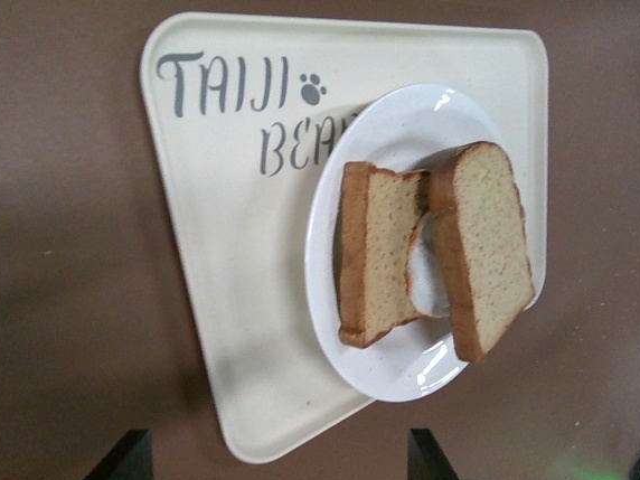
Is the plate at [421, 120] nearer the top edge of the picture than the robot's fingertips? Yes.
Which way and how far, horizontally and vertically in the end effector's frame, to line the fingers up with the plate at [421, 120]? 3.4 inches to the right; 6.1 inches up.
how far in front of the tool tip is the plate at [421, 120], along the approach 5.6 inches.
